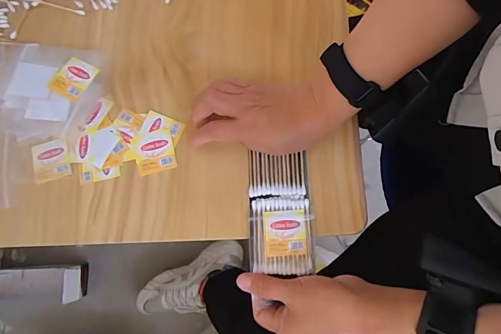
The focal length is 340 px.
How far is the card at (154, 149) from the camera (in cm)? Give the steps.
Opposite edges: (134, 157), (174, 146)
Real size ≈ 4.4 cm
Size in pixels = √((174 − 134)² + (157 − 146)²) = 41 px
Depth = focal length × real size / size in pixels = 340 × 4.4 / 41 = 36.5 cm
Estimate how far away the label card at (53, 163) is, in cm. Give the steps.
Opposite edges: (33, 167), (71, 157)
Real size ≈ 4.2 cm
Size in pixels = √((71 − 33)² + (167 − 157)²) = 39 px
Depth = focal length × real size / size in pixels = 340 × 4.2 / 39 = 36.6 cm
